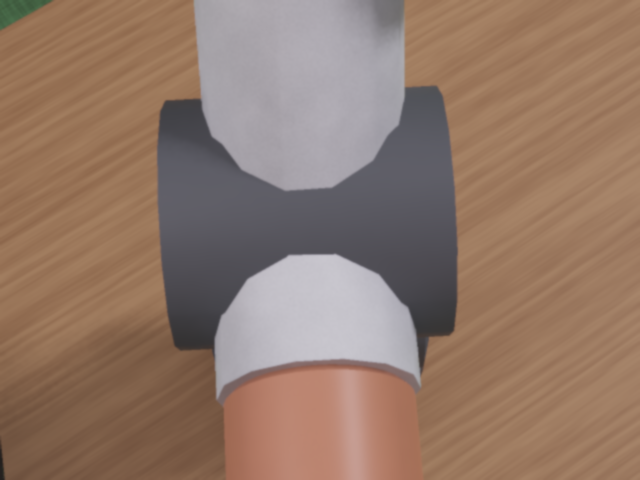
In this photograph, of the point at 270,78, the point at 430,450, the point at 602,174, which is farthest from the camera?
the point at 602,174

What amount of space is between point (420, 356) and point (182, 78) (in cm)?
28.5

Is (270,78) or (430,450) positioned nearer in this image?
(270,78)

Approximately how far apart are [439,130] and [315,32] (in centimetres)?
6.3

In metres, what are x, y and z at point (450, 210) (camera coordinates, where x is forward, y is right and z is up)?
(0.470, 0.045, 0.010)

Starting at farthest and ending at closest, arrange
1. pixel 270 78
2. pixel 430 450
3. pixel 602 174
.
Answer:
pixel 602 174
pixel 430 450
pixel 270 78

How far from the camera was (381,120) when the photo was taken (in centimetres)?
47.1

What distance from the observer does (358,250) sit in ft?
1.544

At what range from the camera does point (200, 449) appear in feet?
2.557

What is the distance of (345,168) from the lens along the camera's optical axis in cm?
46.9

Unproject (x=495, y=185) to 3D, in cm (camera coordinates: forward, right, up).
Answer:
(83.6, 10.8, 3.4)

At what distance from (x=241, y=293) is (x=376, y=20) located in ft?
0.346

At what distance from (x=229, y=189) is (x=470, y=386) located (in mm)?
356

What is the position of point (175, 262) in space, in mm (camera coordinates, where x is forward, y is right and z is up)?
(470, -50, -8)

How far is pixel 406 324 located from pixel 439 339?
12.80 inches

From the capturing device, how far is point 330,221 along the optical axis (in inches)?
18.50

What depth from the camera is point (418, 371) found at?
487 mm

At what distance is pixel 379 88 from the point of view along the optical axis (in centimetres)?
46.5

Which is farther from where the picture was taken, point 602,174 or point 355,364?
point 602,174

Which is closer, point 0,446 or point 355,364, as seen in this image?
point 355,364

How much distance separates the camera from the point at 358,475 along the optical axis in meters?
0.441

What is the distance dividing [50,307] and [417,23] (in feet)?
0.968

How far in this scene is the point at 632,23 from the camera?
34.50 inches
